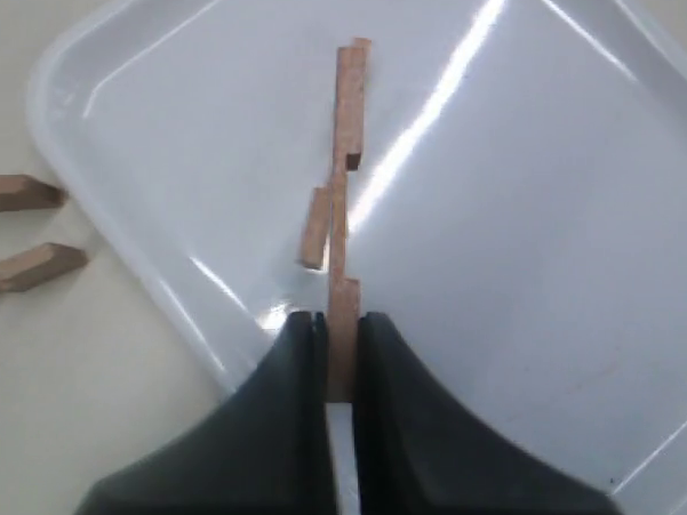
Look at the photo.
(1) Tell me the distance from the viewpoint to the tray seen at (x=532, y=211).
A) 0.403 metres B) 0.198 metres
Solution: B
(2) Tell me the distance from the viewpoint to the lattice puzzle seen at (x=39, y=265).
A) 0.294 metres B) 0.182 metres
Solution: B
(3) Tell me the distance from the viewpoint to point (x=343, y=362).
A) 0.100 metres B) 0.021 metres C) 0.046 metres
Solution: A
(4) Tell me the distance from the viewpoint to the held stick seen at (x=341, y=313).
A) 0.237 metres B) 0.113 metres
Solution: B
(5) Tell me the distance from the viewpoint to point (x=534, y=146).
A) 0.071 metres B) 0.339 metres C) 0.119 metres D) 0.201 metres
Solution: D
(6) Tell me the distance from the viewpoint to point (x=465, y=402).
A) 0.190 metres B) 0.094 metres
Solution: A
